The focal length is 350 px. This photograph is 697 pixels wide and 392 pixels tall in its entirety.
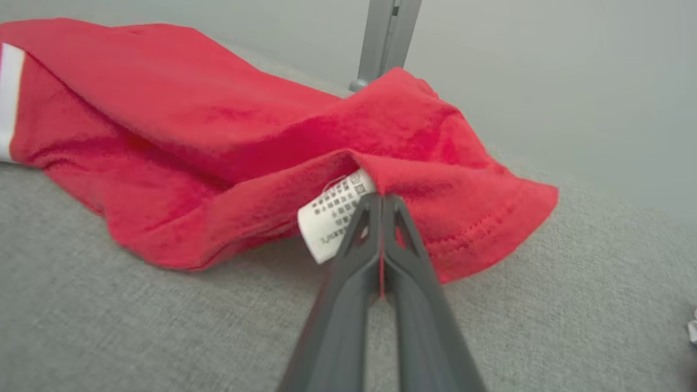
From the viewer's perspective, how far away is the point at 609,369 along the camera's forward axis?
0.159 meters

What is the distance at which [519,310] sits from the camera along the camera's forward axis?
0.173 m

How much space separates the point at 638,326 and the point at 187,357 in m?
0.221

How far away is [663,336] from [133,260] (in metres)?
0.270

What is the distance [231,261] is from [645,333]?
21.7cm

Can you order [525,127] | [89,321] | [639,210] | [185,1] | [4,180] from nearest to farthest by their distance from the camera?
[89,321] < [4,180] < [639,210] < [525,127] < [185,1]

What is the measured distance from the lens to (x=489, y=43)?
1.626 feet

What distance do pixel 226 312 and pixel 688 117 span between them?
63.7 centimetres

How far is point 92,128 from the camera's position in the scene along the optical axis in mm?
183

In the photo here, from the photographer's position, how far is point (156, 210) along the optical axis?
168 mm

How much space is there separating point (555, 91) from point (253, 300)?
0.537 metres

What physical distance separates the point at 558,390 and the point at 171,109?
218mm

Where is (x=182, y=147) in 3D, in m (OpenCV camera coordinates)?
(-0.076, -0.022, 0.161)

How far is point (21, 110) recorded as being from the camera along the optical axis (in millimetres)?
179

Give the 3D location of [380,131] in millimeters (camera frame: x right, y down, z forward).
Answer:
(14, -28, 147)

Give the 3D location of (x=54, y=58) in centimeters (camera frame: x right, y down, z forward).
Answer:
(-15.8, -7.4, 18.4)

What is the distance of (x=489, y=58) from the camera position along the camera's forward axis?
20.04 inches

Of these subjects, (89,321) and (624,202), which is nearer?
(89,321)

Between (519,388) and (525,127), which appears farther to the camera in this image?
(525,127)

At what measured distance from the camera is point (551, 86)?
1.640 ft

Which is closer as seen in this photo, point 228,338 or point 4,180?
point 228,338

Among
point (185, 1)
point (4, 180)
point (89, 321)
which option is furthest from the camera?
point (185, 1)

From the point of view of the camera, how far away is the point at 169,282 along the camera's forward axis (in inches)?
6.09
